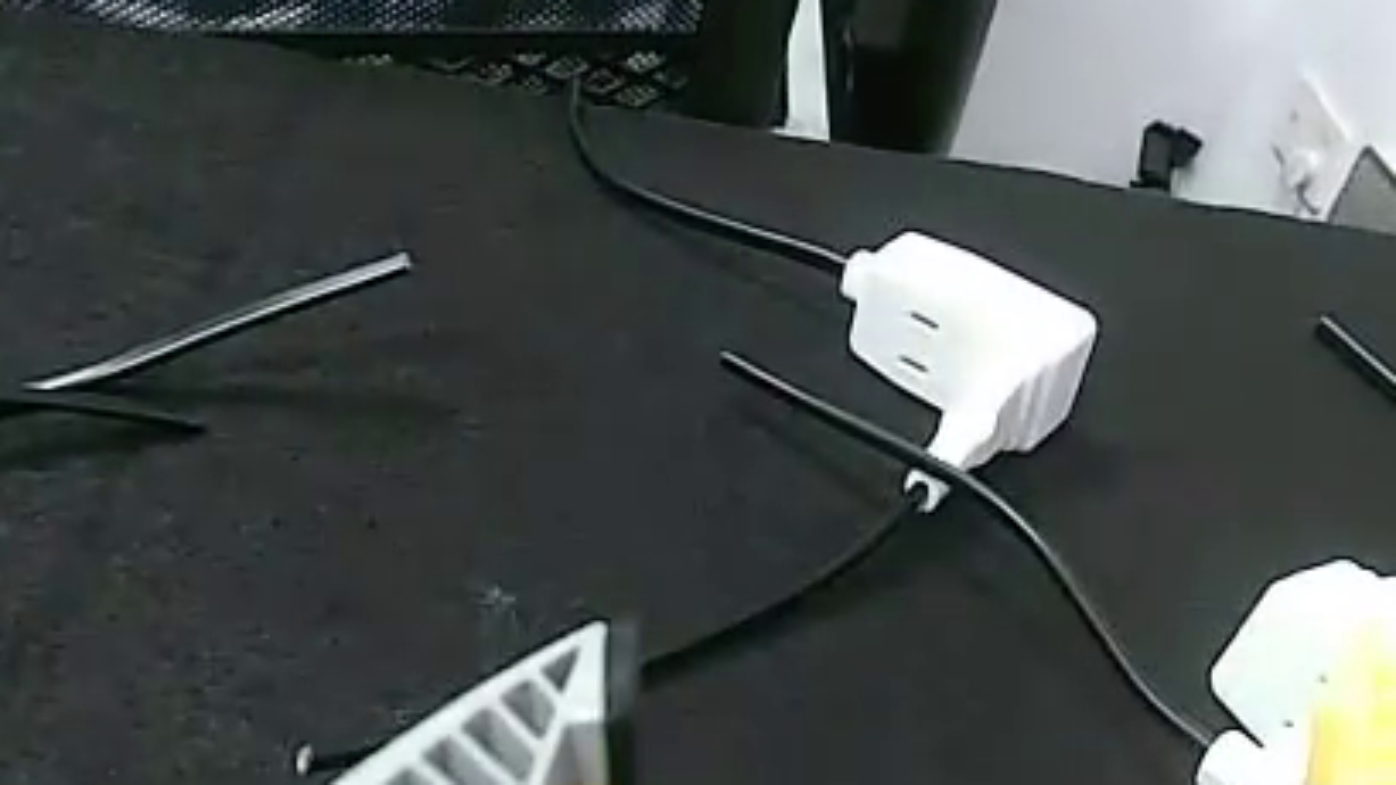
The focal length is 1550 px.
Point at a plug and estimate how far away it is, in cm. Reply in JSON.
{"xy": [957, 329], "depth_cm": 32.1}
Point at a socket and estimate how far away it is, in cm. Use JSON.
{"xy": [1312, 141], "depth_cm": 150.5}
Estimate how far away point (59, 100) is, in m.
0.370
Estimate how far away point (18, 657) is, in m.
0.237
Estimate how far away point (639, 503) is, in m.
0.292
